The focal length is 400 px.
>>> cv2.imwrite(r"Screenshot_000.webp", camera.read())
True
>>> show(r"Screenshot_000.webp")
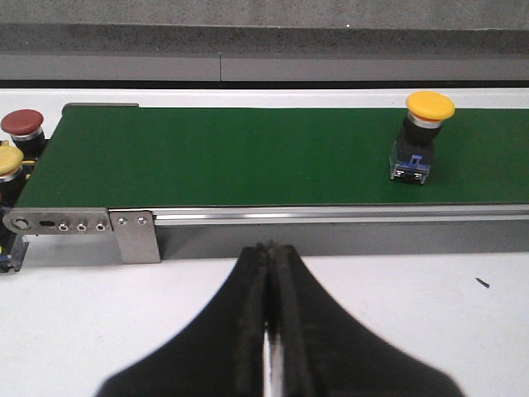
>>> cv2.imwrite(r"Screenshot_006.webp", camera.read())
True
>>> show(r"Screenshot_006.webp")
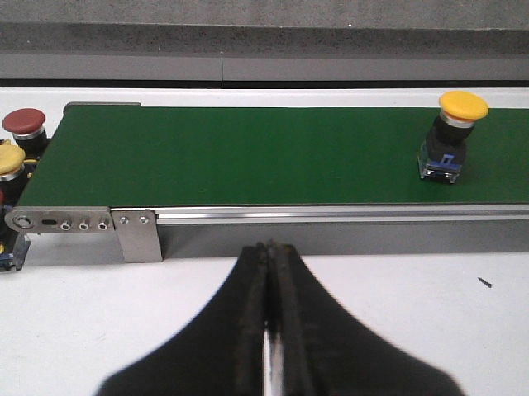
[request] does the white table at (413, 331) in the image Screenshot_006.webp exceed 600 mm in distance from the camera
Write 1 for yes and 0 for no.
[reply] 0
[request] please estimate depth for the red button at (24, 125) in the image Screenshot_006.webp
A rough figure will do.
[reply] Looking through the camera, the red button at (24, 125) in the image Screenshot_006.webp is about 396 mm away.
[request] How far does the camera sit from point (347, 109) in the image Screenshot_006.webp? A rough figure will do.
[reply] Point (347, 109) in the image Screenshot_006.webp has a depth from the camera of 455 mm.
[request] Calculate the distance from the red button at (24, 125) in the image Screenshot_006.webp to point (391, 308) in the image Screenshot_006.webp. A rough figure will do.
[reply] The Euclidean distance from the red button at (24, 125) in the image Screenshot_006.webp to point (391, 308) in the image Screenshot_006.webp measures 382 mm.
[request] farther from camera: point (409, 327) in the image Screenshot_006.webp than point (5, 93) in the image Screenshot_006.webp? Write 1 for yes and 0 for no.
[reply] 0
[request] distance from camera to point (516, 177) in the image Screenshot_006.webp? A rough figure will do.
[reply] The camera is separated from point (516, 177) in the image Screenshot_006.webp by 380 mm.
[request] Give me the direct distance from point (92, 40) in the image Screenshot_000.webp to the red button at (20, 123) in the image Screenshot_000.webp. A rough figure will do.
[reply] Point (92, 40) in the image Screenshot_000.webp and the red button at (20, 123) in the image Screenshot_000.webp are 195 mm apart.
